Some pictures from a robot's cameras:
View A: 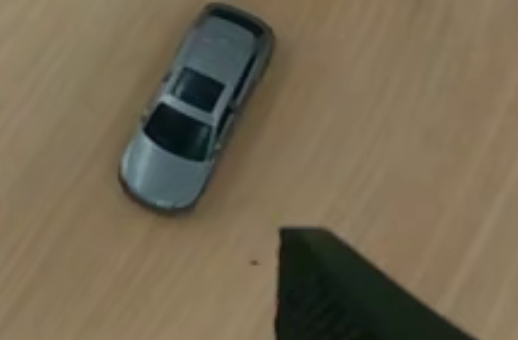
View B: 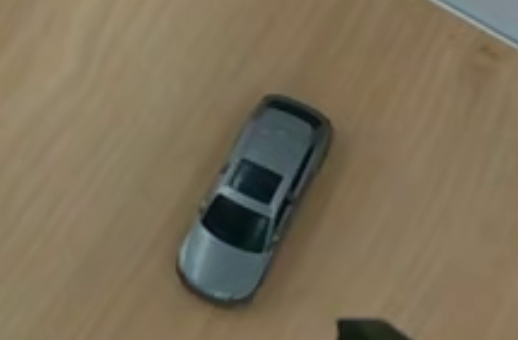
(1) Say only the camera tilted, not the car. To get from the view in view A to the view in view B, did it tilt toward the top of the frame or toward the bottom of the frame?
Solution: toward the top of the frame
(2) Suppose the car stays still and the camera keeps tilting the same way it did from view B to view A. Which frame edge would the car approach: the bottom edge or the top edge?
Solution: the top edge
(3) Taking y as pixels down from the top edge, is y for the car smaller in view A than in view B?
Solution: yes
